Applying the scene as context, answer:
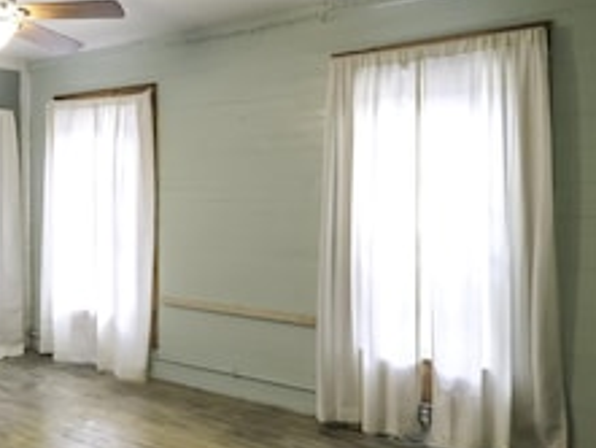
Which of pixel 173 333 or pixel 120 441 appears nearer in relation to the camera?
pixel 120 441

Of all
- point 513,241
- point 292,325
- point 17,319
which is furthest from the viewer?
point 17,319

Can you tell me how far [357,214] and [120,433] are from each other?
1.85m

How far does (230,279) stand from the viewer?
470 centimetres

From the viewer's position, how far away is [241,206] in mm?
4638

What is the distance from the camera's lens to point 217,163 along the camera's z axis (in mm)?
4732

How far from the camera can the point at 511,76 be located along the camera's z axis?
12.3 ft

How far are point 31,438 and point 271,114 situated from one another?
2.45 meters

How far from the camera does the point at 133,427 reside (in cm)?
403

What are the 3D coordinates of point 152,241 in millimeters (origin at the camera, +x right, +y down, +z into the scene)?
(-1057, 125, 4935)

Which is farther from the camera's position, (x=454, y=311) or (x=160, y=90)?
(x=160, y=90)

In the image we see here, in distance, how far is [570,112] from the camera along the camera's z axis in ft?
12.2

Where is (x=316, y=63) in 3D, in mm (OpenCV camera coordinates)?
(72, -951, 4365)

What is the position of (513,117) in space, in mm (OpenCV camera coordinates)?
(983, -504, 3721)

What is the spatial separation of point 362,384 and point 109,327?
200cm

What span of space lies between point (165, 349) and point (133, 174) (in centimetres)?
130

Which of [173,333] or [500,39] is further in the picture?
[173,333]

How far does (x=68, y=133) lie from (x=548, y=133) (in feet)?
10.9

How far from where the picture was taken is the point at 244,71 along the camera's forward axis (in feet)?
15.2

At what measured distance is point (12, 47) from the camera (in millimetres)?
4880

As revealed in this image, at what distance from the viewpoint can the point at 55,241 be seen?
17.2ft

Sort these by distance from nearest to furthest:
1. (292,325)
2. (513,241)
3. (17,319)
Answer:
(513,241)
(292,325)
(17,319)

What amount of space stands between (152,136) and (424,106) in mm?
1931
